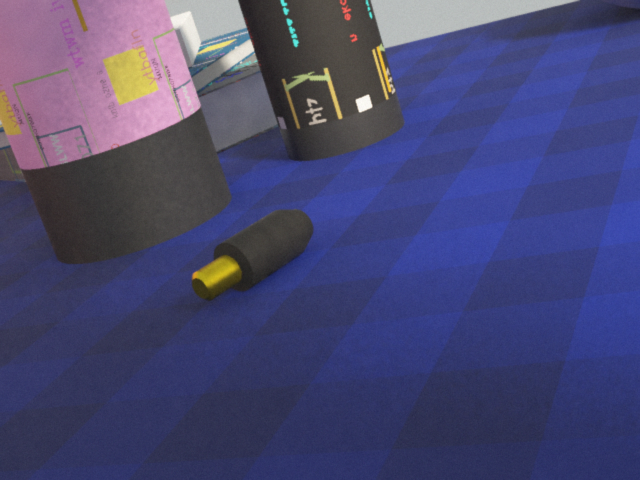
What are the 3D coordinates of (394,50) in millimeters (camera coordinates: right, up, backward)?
(49, 125, -663)

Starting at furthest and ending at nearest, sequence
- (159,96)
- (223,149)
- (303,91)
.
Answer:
(223,149) → (303,91) → (159,96)

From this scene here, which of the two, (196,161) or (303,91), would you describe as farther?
(303,91)

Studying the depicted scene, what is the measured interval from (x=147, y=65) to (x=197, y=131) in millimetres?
34

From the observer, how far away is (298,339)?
9.99 inches

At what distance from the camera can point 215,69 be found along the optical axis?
1.786 feet

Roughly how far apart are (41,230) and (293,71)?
14.4 centimetres

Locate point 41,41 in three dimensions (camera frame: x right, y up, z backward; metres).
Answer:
(-0.099, 0.070, -0.356)

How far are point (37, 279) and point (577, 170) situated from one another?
8.12 inches

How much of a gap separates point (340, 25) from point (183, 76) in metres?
0.071

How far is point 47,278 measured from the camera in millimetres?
383

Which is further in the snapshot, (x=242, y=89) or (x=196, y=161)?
(x=242, y=89)

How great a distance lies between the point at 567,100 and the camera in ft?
1.311

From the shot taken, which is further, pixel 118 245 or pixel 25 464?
pixel 118 245

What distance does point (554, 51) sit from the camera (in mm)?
500

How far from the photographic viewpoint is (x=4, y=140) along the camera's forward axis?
537mm

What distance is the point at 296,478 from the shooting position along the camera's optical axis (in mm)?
191

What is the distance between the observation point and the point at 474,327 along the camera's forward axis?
0.229m

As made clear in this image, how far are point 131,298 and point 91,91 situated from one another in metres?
0.083

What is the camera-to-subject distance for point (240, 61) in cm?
58.0

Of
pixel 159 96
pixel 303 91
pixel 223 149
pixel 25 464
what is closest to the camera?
pixel 25 464

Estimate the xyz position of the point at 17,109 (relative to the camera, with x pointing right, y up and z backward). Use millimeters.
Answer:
(-112, 48, -370)

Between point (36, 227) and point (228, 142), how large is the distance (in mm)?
106
